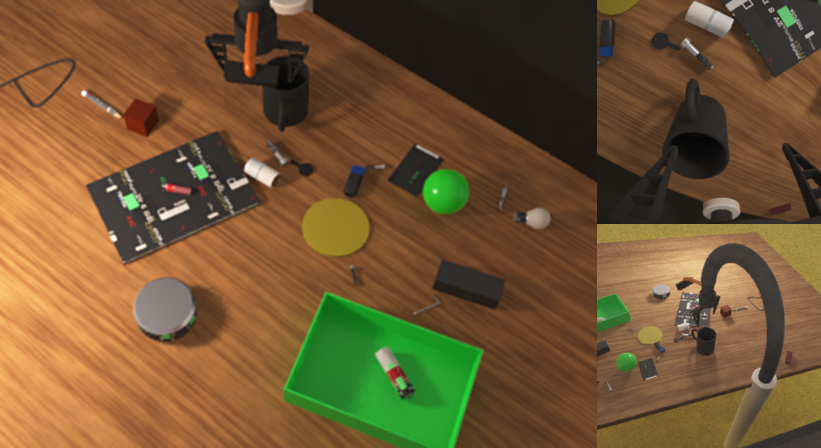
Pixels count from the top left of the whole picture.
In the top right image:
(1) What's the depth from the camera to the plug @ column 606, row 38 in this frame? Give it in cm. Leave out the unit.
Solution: 18.5
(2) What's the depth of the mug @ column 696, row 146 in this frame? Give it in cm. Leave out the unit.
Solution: 24.6
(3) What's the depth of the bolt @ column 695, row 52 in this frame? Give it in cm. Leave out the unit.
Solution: 19.8
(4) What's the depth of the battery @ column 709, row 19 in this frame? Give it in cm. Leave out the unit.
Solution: 16.7
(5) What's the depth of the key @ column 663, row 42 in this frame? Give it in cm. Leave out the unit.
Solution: 20.1
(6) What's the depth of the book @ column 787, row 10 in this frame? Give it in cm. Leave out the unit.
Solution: 16.8
